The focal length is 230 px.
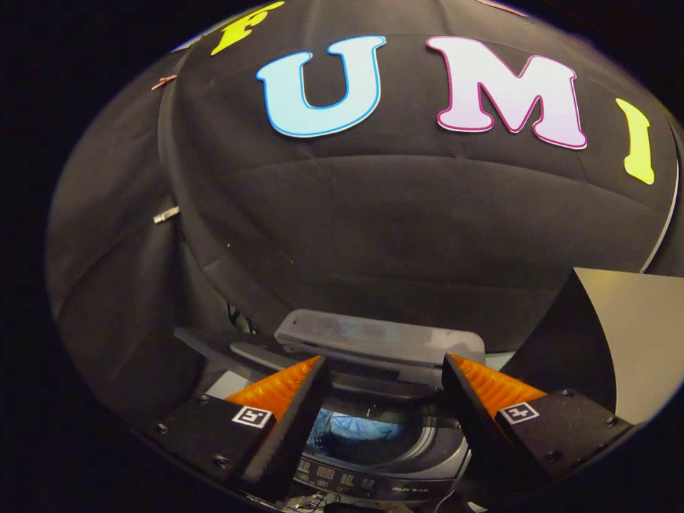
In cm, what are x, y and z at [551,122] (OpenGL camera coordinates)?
(39.8, 33.4, -24.4)

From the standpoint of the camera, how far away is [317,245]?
66.2 cm

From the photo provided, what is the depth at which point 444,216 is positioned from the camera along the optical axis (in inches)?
19.04

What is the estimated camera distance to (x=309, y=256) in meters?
0.699

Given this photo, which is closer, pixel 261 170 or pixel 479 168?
pixel 479 168

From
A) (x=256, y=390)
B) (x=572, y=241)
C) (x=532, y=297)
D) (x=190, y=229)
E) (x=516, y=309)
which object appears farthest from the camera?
(x=190, y=229)

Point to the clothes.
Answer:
[352,431]

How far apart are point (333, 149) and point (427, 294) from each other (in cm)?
51.7

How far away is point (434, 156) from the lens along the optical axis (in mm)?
411

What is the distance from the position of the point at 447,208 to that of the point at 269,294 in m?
0.745

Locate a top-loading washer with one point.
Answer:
[380,456]

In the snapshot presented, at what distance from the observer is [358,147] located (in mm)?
456

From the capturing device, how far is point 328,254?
670mm

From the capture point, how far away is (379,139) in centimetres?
42.9

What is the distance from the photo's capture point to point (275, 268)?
787mm

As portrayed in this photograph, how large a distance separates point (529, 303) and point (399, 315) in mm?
436

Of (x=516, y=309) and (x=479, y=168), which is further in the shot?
(x=516, y=309)

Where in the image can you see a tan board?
(644, 342)

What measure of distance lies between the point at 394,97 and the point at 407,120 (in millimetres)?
65

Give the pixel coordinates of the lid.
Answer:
(377, 342)

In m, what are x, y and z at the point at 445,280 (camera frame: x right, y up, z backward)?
(0.282, -0.075, -0.591)
